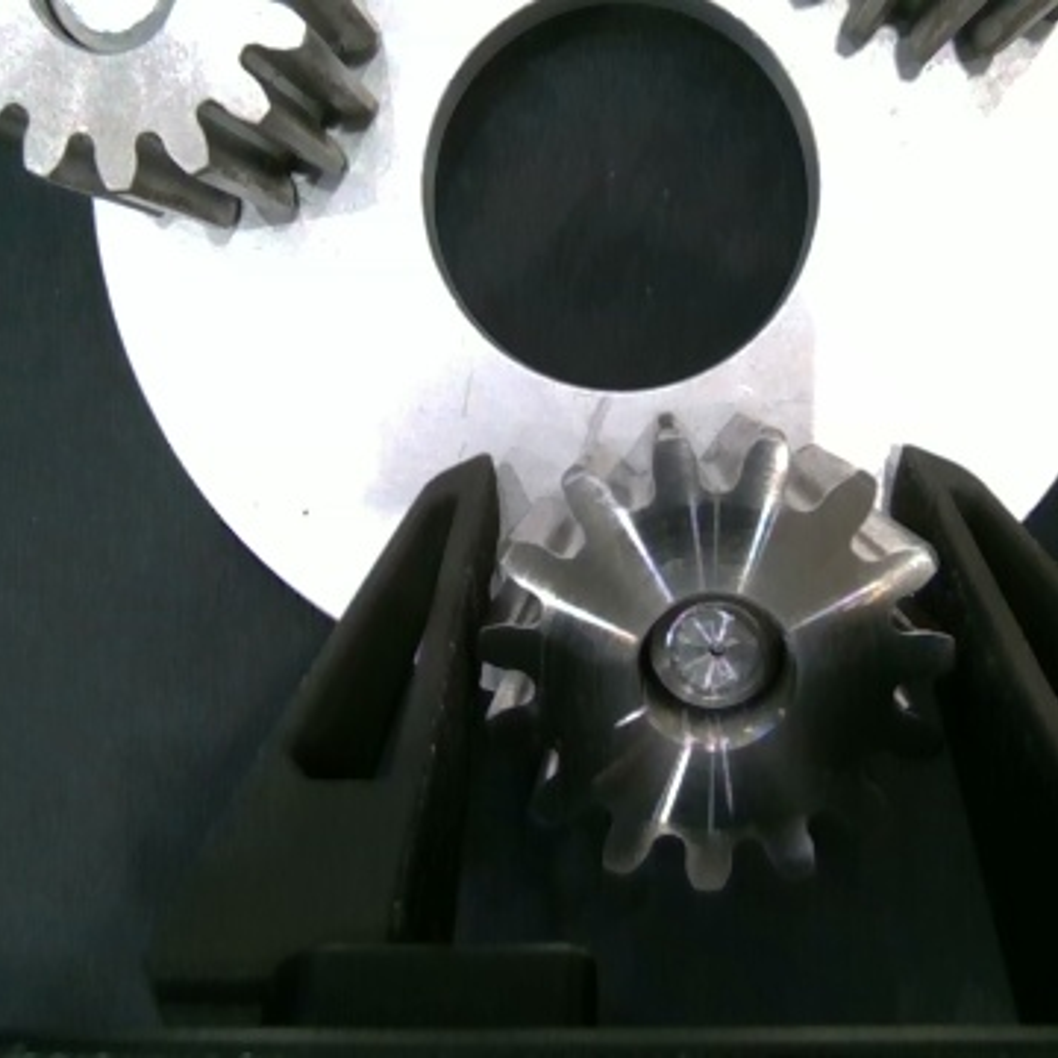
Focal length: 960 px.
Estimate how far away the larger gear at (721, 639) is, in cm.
9.9
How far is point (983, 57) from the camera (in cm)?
11.4
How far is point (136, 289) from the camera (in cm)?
12.4
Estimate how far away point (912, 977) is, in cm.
14.5
